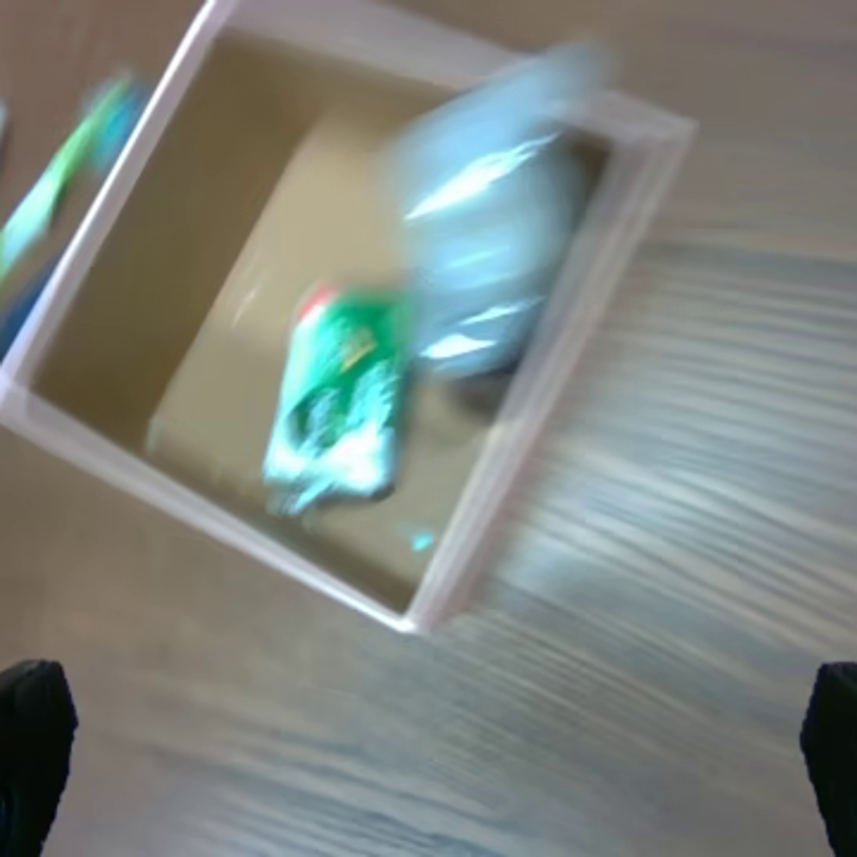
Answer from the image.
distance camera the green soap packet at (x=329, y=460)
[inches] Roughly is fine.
Depth: 13 in.
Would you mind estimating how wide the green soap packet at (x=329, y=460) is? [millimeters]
About 55 mm across.
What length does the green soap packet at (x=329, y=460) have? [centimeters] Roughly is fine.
I'd guess 9 cm.
